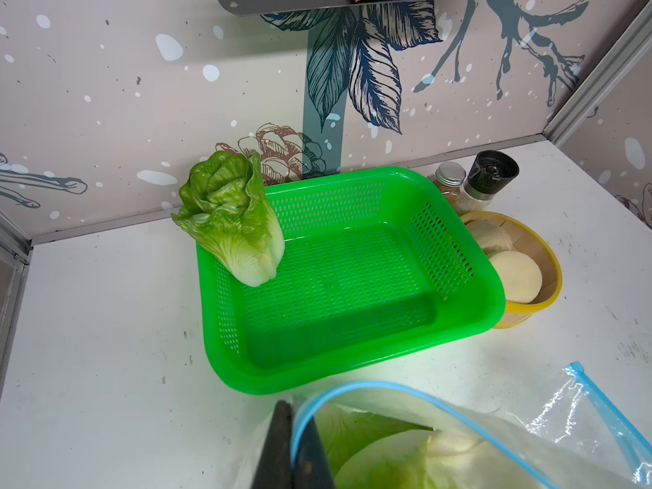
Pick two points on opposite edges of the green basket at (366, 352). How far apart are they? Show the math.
True size ≈ 37.4 cm
Edge pixels: (202, 310), (469, 233)
Size in the image = √((469 − 202)² + (310 − 233)²) = 278 px
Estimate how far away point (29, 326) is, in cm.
41.9
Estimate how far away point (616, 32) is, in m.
0.587
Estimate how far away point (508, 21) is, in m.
0.511
